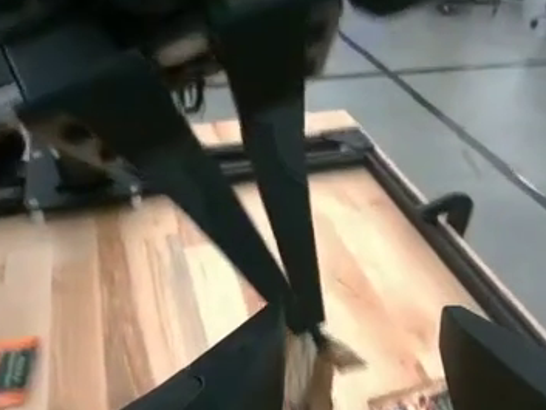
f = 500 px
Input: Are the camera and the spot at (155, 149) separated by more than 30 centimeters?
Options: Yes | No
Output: No
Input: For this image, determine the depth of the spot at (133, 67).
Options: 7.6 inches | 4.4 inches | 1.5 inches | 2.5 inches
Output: 4.4 inches
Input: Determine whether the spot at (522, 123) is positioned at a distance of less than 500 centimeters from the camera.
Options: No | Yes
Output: Yes
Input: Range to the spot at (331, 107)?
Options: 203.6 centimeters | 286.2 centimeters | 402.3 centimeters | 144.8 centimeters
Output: 286.2 centimeters
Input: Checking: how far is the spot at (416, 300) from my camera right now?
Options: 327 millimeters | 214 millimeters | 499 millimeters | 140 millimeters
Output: 499 millimeters
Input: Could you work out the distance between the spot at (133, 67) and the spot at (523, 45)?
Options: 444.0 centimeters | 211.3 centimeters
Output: 444.0 centimeters
